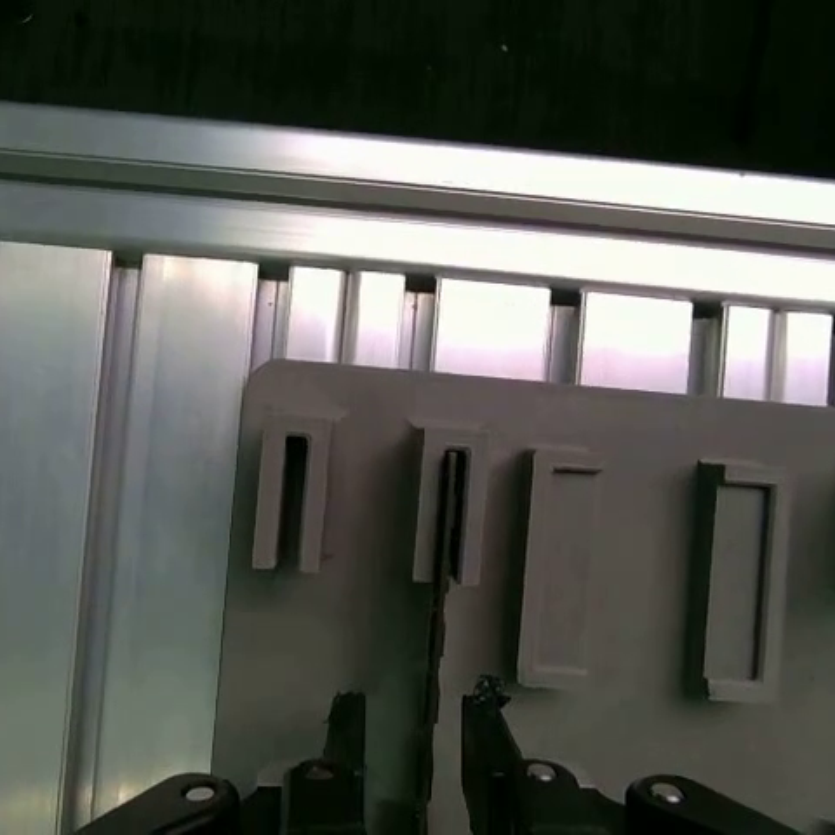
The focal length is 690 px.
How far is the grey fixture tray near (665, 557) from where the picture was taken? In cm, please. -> Depth: 17.9 cm.
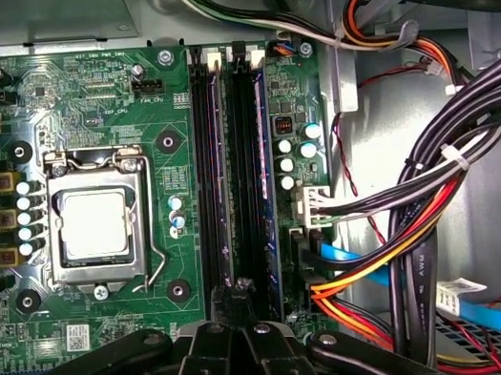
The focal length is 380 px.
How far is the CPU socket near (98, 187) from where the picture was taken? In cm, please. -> Depth: 18.6 cm.
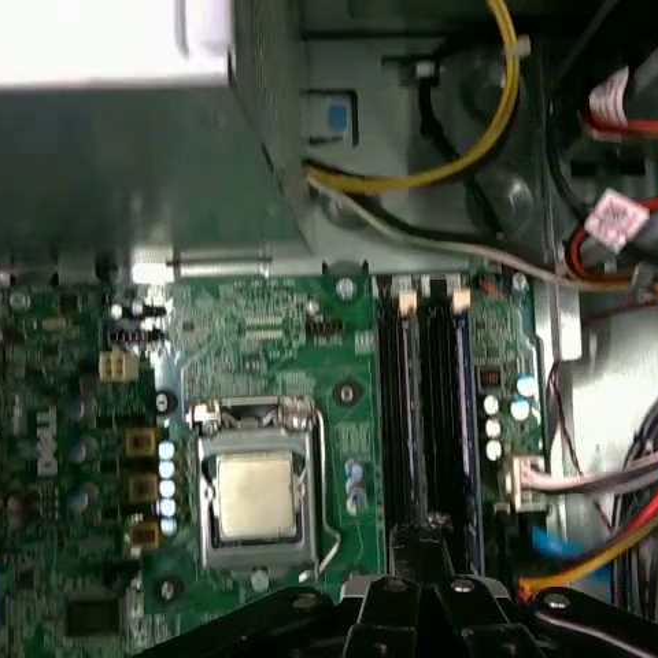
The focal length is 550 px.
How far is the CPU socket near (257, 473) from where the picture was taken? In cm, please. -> Depth: 21.5 cm.
